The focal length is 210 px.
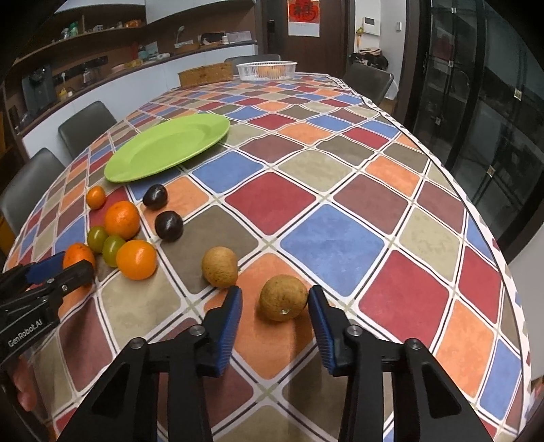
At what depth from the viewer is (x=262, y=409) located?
90 millimetres

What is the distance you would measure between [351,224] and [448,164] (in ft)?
4.701

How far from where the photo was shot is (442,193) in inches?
8.23

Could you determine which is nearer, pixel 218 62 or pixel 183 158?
pixel 183 158

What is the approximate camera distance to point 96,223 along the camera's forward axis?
0.190 metres

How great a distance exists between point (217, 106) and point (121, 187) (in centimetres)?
32.9

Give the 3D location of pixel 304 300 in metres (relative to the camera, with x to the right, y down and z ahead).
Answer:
(0.017, 0.038, 0.118)

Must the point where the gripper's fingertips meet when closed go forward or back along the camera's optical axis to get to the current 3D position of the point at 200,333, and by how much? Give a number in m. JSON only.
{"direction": "back", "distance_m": 0.055}

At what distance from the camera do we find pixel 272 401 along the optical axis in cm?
9.3

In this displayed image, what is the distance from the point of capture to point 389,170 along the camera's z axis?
235 millimetres

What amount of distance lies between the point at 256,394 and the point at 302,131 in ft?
1.109

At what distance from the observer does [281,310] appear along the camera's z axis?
0.113m

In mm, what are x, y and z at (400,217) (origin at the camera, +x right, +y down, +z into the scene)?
(125, -17, 182)

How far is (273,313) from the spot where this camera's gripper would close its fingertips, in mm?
18

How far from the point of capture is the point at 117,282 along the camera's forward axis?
142 mm

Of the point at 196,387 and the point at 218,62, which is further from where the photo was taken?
the point at 218,62

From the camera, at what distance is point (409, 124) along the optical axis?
4.611 ft

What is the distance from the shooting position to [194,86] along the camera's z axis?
757 mm

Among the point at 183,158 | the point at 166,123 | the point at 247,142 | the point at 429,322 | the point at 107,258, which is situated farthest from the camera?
the point at 166,123

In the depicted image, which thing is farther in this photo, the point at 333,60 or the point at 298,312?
the point at 333,60

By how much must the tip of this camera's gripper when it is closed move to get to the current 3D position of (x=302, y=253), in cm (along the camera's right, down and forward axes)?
(2.0, -2.2, 3.0)

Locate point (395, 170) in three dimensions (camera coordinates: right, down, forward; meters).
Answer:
(0.160, -0.085, 0.236)

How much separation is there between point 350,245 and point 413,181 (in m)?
0.155

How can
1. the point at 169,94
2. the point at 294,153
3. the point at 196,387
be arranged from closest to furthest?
the point at 196,387, the point at 294,153, the point at 169,94

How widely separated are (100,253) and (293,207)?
0.206 m

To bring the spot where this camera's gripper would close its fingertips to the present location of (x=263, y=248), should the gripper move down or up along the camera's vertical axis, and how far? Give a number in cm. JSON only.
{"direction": "up", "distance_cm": 2.6}

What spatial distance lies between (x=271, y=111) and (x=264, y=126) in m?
0.089
